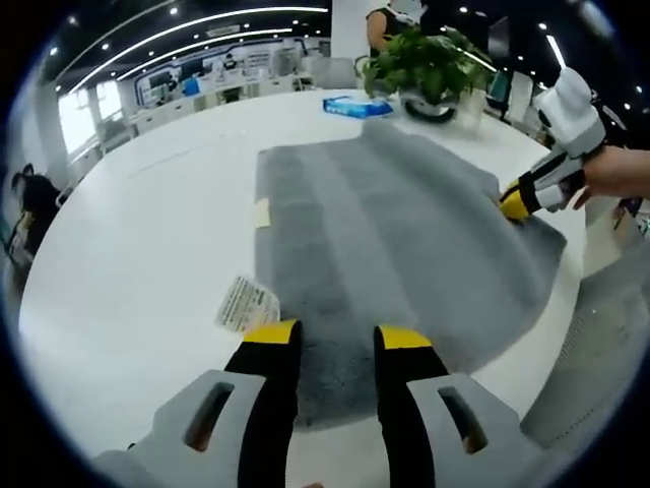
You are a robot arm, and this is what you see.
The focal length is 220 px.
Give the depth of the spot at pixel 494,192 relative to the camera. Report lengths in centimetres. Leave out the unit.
23.1

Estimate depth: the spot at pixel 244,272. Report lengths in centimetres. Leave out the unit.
15.2

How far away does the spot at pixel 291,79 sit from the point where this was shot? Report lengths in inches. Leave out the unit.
82.7

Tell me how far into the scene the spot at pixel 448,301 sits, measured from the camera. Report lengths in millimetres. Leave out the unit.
136

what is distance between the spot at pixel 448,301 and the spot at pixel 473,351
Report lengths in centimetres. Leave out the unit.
4.3

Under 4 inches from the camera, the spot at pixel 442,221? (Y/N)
N

